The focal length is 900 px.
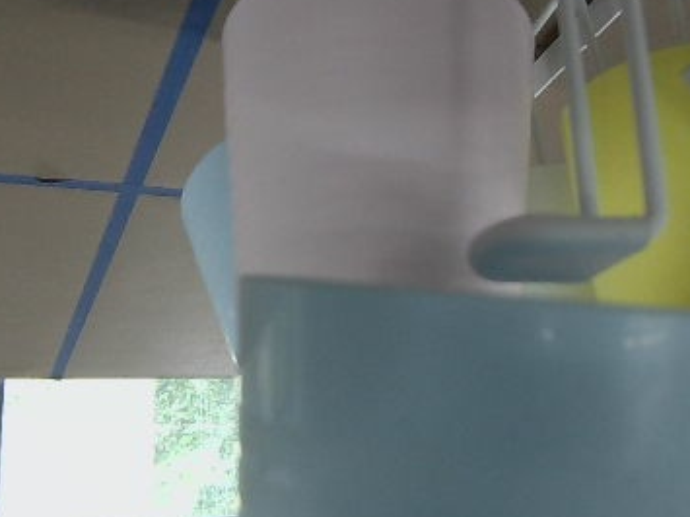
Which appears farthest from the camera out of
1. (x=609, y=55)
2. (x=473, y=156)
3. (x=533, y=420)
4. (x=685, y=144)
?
(x=609, y=55)

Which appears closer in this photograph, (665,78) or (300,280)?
(300,280)

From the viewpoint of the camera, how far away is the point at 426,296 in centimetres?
7.7

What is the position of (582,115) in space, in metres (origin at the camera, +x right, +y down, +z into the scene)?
(0.041, -0.025, 0.155)

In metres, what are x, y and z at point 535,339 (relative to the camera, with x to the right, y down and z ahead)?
(0.016, 0.007, 0.074)

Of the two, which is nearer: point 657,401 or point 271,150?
point 657,401

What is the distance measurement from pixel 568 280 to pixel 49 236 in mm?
412

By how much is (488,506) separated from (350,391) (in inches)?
0.61

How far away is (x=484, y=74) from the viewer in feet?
0.600

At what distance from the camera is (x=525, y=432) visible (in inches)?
2.99

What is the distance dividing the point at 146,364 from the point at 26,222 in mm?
318

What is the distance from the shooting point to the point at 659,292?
0.215 meters

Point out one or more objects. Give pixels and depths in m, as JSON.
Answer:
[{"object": "light blue IKEA cup", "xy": [506, 494], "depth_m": 0.077}, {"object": "pink cup", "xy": [379, 123], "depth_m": 0.174}]

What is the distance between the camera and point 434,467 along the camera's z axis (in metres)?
0.078

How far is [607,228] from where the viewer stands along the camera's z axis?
0.130m

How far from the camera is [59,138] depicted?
0.403 metres

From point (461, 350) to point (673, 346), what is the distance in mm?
18

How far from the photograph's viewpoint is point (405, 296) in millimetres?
78
